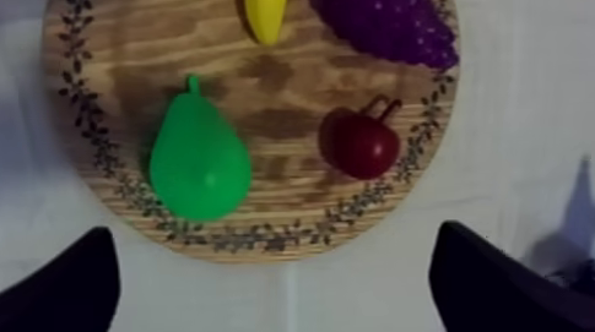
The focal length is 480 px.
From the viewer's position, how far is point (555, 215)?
20.04 inches

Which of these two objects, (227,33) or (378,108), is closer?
(227,33)

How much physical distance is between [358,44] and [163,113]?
15.6 cm

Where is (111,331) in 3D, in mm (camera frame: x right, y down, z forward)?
(-156, 141, 362)

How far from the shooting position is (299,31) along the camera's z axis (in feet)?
1.175

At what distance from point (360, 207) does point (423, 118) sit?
0.320ft

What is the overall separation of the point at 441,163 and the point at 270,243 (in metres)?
0.175

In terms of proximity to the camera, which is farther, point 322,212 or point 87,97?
point 322,212

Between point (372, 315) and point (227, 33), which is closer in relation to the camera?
point (227, 33)

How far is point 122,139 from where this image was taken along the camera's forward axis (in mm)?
330

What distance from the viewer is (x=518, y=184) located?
473 mm

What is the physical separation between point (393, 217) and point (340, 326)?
11.4 cm

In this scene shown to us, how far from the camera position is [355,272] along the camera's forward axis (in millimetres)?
424

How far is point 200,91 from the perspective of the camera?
1.125 ft

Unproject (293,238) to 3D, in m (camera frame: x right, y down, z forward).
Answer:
(-0.003, 0.060, 0.391)

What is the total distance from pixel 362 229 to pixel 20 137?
0.290 meters

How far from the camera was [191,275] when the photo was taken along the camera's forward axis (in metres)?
0.373

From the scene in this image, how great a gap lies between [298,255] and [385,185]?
0.316 ft

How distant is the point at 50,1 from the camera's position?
0.945 ft

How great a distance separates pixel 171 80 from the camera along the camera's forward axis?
1.096 feet

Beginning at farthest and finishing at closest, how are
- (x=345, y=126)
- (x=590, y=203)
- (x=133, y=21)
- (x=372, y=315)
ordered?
(x=590, y=203)
(x=372, y=315)
(x=345, y=126)
(x=133, y=21)

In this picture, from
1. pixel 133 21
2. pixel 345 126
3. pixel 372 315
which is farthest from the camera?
pixel 372 315

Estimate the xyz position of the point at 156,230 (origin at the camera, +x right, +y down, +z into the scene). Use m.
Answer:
(-0.107, 0.050, 0.350)
